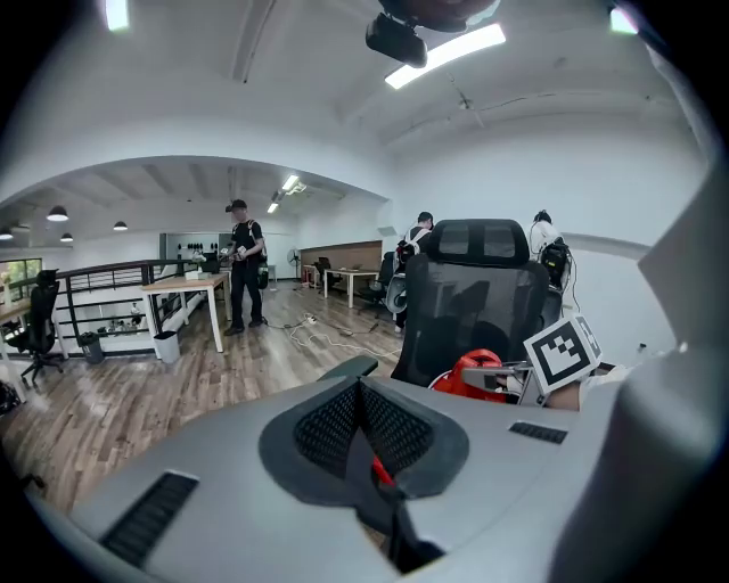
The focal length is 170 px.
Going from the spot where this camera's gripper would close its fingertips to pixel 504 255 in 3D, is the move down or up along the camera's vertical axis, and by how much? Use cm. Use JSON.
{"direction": "up", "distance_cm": 17.4}

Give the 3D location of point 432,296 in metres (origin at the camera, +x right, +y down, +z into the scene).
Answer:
(0.257, 0.020, 0.609)

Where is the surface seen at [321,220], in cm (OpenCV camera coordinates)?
(-136.1, -236.4, 540.0)

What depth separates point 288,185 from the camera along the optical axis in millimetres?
3655

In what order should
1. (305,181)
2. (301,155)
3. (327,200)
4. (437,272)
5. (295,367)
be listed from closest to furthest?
1. (437,272)
2. (295,367)
3. (301,155)
4. (305,181)
5. (327,200)

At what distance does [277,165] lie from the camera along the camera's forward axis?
1.730 m

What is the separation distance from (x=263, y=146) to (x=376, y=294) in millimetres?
2853

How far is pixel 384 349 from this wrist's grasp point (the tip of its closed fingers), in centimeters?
188.8

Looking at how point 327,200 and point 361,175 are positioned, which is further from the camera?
point 327,200

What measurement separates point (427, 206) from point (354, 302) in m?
2.472

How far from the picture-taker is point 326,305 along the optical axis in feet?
11.640

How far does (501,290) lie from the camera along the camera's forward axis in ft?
1.589

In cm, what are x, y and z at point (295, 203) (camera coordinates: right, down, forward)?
(-245.6, -323.0, 566.7)

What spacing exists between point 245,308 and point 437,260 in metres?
3.650

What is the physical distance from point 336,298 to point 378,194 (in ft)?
8.410

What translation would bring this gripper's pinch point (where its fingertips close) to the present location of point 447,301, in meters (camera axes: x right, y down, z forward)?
(0.295, -0.018, 0.470)

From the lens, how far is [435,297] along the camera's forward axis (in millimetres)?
602

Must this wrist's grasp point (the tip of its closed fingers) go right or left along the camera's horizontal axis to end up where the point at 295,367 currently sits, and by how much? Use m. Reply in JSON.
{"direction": "left", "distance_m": 0.621}

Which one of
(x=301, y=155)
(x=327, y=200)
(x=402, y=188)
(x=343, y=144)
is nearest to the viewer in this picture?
(x=301, y=155)

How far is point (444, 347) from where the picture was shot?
0.558 m

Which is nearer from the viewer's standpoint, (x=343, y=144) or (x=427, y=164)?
(x=343, y=144)

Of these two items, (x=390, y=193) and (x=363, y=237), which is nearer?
(x=390, y=193)

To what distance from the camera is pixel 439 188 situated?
237.7 centimetres

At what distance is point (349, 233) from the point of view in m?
4.405

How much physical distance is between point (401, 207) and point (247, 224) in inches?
100.79

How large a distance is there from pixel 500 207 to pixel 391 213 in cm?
180.2

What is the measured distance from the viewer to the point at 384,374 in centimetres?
141.9
